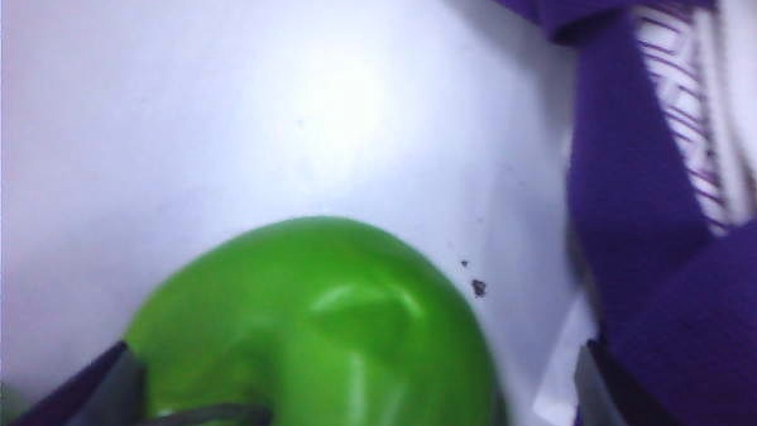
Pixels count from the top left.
<question>How far does the purple strap seen at column 705, row 314 sit to either side of the jaws (mm)? Digits only. Use signs: + is right.</question>
<answer>67</answer>
<question>Robot self-check: advance 7.1 mm in gripper direction; still short of the purple strap seen at column 705, row 314? Yes or no?</question>
<answer>yes</answer>
